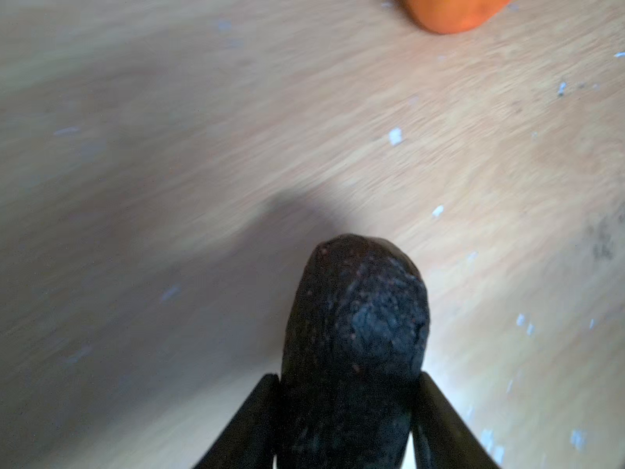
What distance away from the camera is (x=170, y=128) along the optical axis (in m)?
0.135

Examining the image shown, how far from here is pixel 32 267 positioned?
12.9 cm

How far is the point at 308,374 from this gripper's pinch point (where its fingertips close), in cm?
2.5

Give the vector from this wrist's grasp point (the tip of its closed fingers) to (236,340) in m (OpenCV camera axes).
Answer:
(-0.044, -0.003, 0.033)

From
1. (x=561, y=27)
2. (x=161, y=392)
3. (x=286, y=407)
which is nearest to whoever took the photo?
(x=286, y=407)

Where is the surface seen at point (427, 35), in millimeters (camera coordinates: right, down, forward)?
(65, -105, 143)

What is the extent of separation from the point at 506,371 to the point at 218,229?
164 mm

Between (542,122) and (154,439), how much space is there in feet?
0.830

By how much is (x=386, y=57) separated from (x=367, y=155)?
53 millimetres

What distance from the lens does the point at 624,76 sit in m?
0.147

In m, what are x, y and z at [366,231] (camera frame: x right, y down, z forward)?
(0.029, -0.001, 0.133)

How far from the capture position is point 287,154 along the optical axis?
0.136 meters

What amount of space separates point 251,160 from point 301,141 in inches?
1.06

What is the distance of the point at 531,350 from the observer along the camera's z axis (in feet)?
0.434

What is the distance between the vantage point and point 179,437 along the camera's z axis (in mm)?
124

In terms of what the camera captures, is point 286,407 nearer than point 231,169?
Yes

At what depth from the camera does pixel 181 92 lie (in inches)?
5.38

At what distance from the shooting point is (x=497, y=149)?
0.140 meters

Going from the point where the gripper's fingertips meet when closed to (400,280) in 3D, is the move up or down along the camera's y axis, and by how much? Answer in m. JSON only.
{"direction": "up", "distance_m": 0.037}

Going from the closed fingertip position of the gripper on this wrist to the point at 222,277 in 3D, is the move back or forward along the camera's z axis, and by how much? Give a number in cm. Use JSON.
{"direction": "forward", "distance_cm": 3.5}

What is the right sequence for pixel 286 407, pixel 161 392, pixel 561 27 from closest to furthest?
pixel 286 407 → pixel 161 392 → pixel 561 27

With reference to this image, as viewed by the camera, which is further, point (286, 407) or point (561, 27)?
point (561, 27)

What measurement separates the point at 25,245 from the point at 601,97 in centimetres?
31.6

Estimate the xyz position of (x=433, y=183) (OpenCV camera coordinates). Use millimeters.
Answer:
(66, -26, 137)

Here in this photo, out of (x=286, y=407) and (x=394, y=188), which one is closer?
(x=286, y=407)

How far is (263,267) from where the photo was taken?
0.430 feet

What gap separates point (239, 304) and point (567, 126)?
20.7 cm
